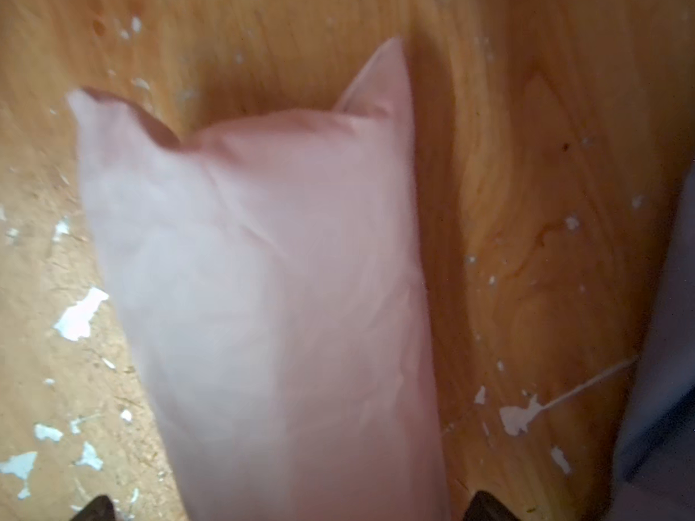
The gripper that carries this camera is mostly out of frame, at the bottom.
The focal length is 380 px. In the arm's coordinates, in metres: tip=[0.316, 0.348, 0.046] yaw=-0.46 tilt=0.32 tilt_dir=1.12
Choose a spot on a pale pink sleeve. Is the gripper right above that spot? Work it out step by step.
Pale pink sleeve: pixel (253, 225)
Going straight down, the gripper lands at: (295, 448)
Gap right in the image ≈ -0.007 m
Gap up in the image ≈ 0.066 m
Image right, in the arm's axes = (cos(yaw), sin(yaw)) = (cos(-0.46), sin(-0.46)) = (0.896, -0.444)
Image up, in the arm's axes = (-sin(yaw), cos(yaw)) = (0.444, 0.896)
Move = gap right × image right + gap up × image up = -0.007 × (0.896, -0.444) + 0.066 × (0.444, 0.896) = (0.023, 0.062) m
Target = tip + move = (0.316, 0.348) + (0.023, 0.062) = (0.339, 0.410) m
Length of the move = √(0.023² + 0.062²) = 0.066 m
Lined up (within 0.02 m)? 0.066 ≥ 0.02, so no
